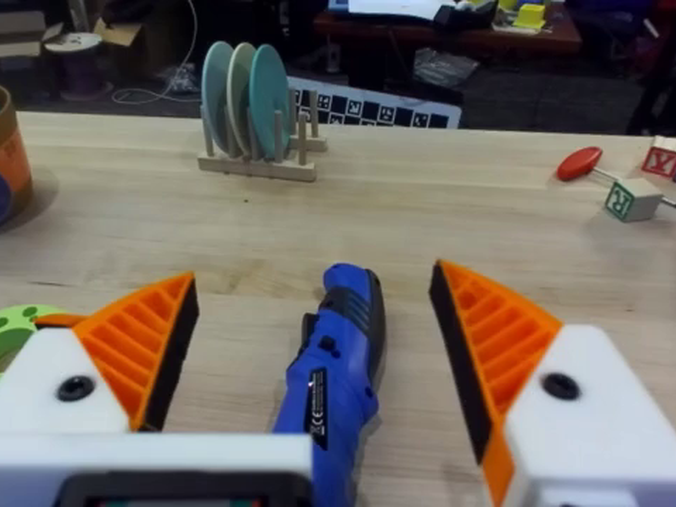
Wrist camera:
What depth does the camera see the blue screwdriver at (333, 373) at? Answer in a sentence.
The camera is separated from the blue screwdriver at (333, 373) by 0.30 m.
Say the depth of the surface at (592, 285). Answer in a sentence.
The surface at (592, 285) has a depth from the camera of 0.44 m.
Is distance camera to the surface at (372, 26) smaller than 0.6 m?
no
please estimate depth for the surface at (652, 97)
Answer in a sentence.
The surface at (652, 97) sits 2.42 m from the camera.
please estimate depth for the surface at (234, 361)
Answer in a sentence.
As far as I can tell, the surface at (234, 361) is 0.36 m from the camera.
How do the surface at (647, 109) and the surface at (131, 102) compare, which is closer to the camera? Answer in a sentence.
Of the two, the surface at (647, 109) and the surface at (131, 102), the one nearest the camera is the surface at (647, 109).
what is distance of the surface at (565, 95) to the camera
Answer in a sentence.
The camera sees the surface at (565, 95) at a depth of 3.17 m.
